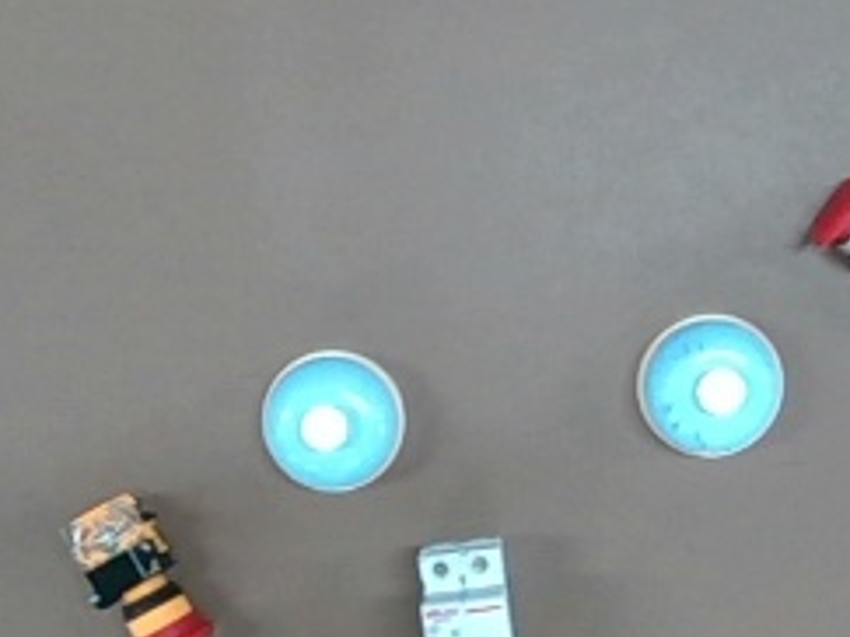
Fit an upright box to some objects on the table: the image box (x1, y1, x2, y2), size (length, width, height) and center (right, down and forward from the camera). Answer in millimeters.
1. light blue round cup: [637, 315, 784, 458]; [60, 57, 37]; [126, 30, 595] mm
2. light blue round cup: [262, 350, 406, 494]; [58, 57, 38]; [-40, 46, 606] mm

